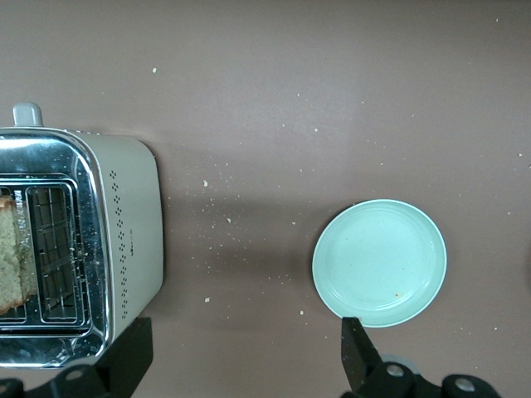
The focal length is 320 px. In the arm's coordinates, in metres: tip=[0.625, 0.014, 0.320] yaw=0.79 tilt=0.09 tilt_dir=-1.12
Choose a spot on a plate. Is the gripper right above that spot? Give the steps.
Plate: pixel (378, 267)
Going straight down, the gripper lands at: (268, 206)
Offset right in the image ≈ 0.168 m
Offset up in the image ≈ -0.098 m
Image right, in the arm's axes = (cos(yaw), sin(yaw)) = (cos(0.79), sin(0.79)) = (0.704, 0.710)
Image up, in the arm's axes = (-sin(yaw), cos(yaw)) = (-0.710, 0.704)
Move = offset right * image right + offset up * image up = 0.168 * (0.704, 0.710) + (-0.098) * (-0.710, 0.704) = (0.188, 0.050) m
New position = tip + move = (0.625, 0.014) + (0.188, 0.050) = (0.813, 0.064) m
Length of the move = sqrt(0.188^2 + 0.050^2) = 0.195 m
Lined up (within 0.02 m)? 0.195 >= 0.02, so no
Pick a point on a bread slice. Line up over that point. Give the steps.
Bread slice: pixel (17, 263)
Going straight down, the gripper lands at: (268, 206)
Offset right in the image ≈ -0.240 m
Offset up in the image ≈ -0.017 m
Image right, in the arm's axes = (cos(yaw), sin(yaw)) = (cos(0.79), sin(0.79)) = (0.704, 0.710)
Image up, in the arm's axes = (-sin(yaw), cos(yaw)) = (-0.710, 0.704)
Move = offset right * image right + offset up * image up = -0.240 * (0.704, 0.710) + (-0.017) * (-0.710, 0.704) = (-0.157, -0.182) m
New position = tip + move = (0.625, 0.014) + (-0.157, -0.182) = (0.468, -0.168) m
Length of the move = sqrt((-0.157)^2 + (-0.182)^2) = 0.240 m
Lined up to begin with (within 0.02 m)? 0.240 >= 0.02, so no
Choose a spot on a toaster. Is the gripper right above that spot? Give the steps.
Toaster: pixel (80, 192)
Going straight down, the gripper lands at: (268, 206)
Offset right in the image ≈ -0.171 m
Offset up in the image ≈ 0.050 m
Image right, in the arm's axes = (cos(yaw), sin(yaw)) = (cos(0.79), sin(0.79)) = (0.704, 0.710)
Image up, in the arm's axes = (-sin(yaw), cos(yaw)) = (-0.710, 0.704)
Move = offset right * image right + offset up * image up = -0.171 * (0.704, 0.710) + 0.050 * (-0.710, 0.704) = (-0.156, -0.086) m
New position = tip + move = (0.625, 0.014) + (-0.156, -0.086) = (0.469, -0.072) m
Length of the move = sqrt((-0.156)^2 + (-0.086)^2) = 0.178 m
Lined up (within 0.02 m)? 0.178 >= 0.02, so no
